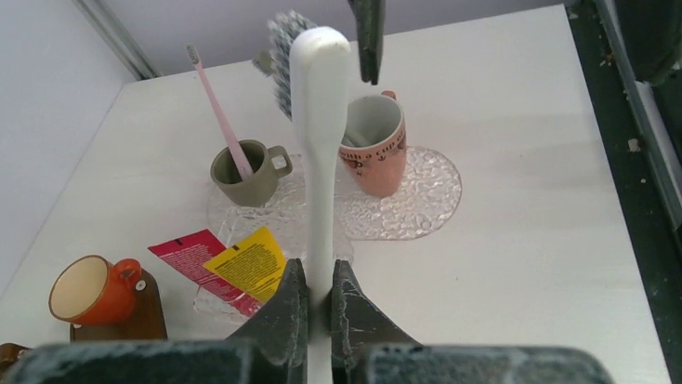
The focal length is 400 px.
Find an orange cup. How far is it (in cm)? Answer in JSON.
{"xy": [94, 295], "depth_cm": 37.5}
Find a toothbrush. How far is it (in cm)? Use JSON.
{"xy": [236, 151], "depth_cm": 44.0}
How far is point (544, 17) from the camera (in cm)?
49.9
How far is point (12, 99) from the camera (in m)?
0.532
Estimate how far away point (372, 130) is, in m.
0.391
